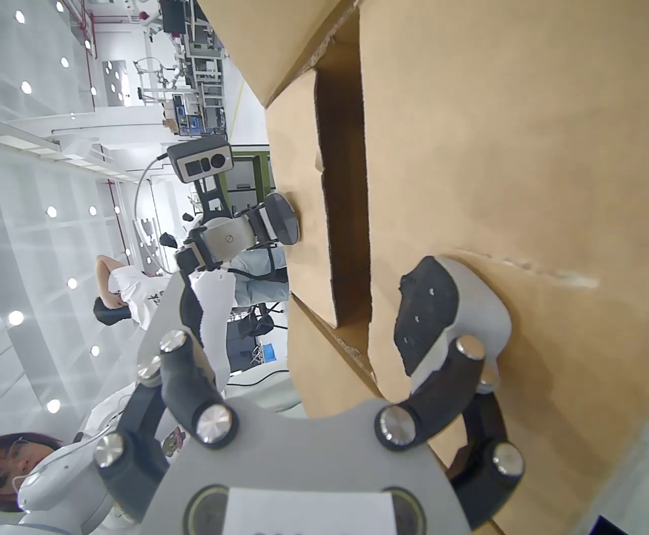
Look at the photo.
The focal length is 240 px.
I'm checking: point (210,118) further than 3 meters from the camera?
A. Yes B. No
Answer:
A. Yes
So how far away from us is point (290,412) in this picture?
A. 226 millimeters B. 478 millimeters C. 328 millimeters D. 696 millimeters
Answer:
D. 696 millimeters
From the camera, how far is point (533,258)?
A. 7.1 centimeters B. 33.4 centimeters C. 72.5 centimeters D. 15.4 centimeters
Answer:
A. 7.1 centimeters
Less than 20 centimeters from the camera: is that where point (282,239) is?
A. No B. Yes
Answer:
A. No
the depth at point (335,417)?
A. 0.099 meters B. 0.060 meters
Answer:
B. 0.060 meters
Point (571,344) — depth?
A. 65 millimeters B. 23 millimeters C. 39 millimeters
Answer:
A. 65 millimeters
